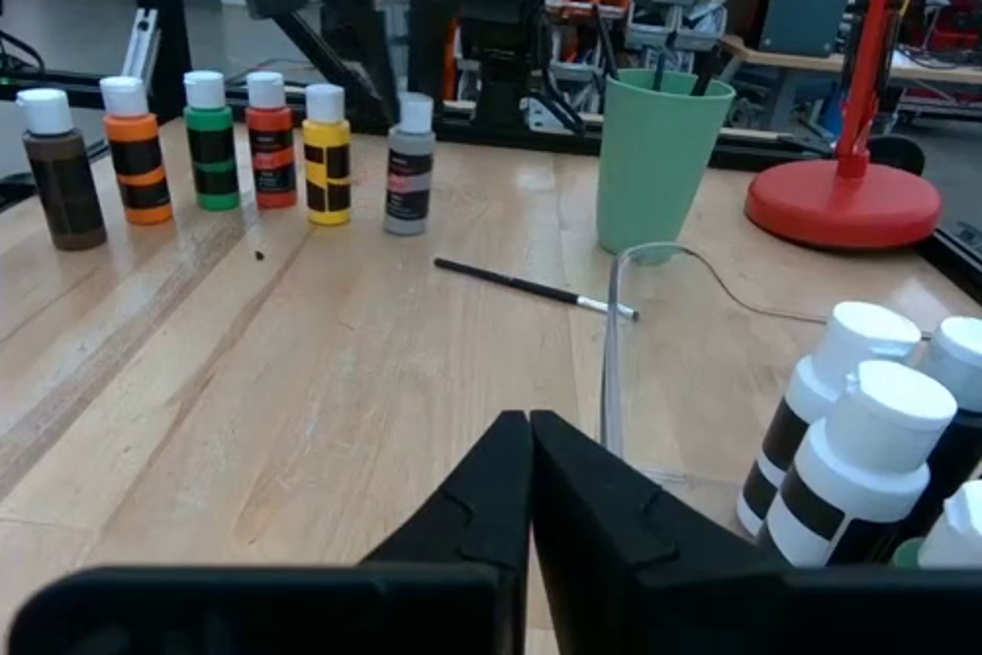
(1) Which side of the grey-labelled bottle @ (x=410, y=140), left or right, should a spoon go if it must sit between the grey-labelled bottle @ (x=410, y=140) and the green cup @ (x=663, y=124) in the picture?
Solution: right
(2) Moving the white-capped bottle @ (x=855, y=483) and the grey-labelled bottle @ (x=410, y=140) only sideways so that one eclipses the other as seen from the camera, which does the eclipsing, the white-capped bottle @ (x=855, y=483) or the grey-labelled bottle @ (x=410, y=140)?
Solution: the white-capped bottle
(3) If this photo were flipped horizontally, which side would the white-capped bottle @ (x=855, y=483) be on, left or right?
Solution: left
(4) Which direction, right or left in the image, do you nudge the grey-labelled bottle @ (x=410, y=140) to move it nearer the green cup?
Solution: right
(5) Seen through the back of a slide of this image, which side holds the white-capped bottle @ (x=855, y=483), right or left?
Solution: left
